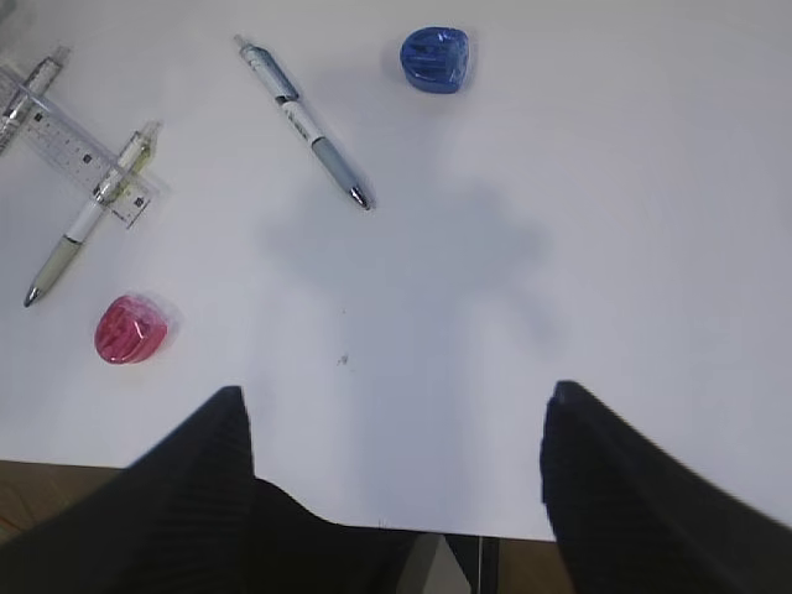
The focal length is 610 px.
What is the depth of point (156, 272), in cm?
40.4
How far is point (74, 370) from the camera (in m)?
0.41
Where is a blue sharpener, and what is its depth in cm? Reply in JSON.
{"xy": [433, 60], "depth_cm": 37.5}
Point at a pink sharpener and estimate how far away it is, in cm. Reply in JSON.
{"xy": [130, 329], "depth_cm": 38.3}
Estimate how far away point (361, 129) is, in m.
0.39
